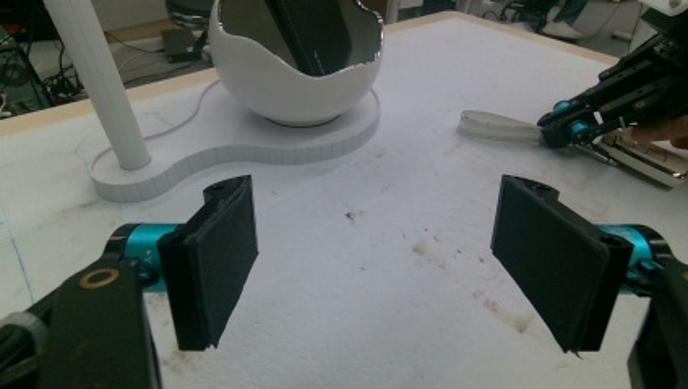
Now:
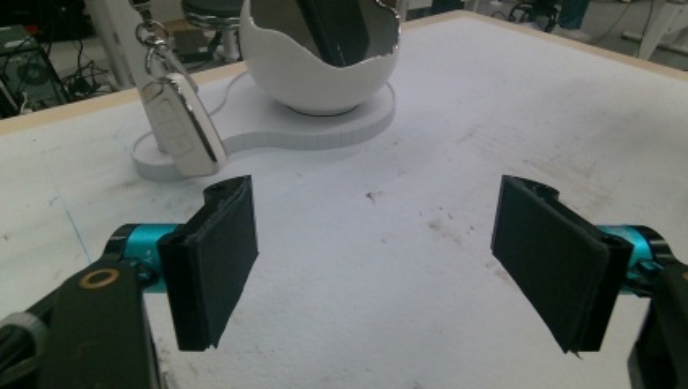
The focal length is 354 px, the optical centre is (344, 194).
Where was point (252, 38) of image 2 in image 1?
[221, 44]
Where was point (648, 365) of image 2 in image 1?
on the gripper
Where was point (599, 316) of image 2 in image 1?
on the gripper
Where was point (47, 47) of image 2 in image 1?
[27, 47]
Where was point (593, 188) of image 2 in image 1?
[587, 204]
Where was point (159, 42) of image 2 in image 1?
moved
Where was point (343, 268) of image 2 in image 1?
[317, 301]
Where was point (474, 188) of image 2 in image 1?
[462, 206]
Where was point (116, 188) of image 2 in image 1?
[71, 211]
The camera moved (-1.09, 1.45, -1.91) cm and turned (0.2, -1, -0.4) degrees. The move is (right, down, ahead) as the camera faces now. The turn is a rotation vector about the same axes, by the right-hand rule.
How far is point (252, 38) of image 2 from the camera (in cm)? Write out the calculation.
In image 1: (221, 44)
Lens distortion: small
Corrected for the turn = (221, 44) rotated by (-0.2, 1, 0.4) degrees = (229, 46)
Parallax in x = 229 - 252 = -23 px
Pixels from centre = 229 - 344 = -115 px
Depth = (focal length · move right - pixels from centre · move ahead) / parallax = (354 · (-1.09) - (-115) · (-1.91)) / (-23) = (-385.86 - 219.65) / (-23) = -605.51 / (-23) = 26.3 cm
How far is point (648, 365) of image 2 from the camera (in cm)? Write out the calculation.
In image 1: it moves with the camera, so can't triangulate
Depth ≈ 6.6 cm
